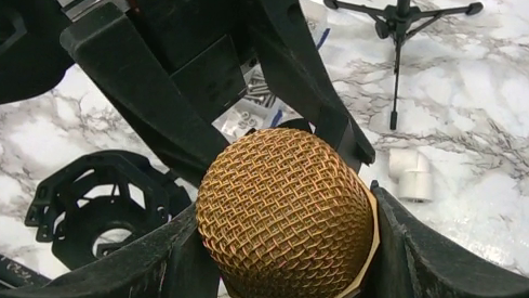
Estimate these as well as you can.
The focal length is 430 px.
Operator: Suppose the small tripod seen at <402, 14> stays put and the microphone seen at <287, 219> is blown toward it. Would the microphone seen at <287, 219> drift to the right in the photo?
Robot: yes
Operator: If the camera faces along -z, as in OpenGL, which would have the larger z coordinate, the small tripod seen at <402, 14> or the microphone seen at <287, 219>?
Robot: the microphone
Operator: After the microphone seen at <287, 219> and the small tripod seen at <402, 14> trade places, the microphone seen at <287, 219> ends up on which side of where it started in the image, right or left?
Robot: right
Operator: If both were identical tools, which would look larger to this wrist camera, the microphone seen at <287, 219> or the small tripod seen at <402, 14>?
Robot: the microphone
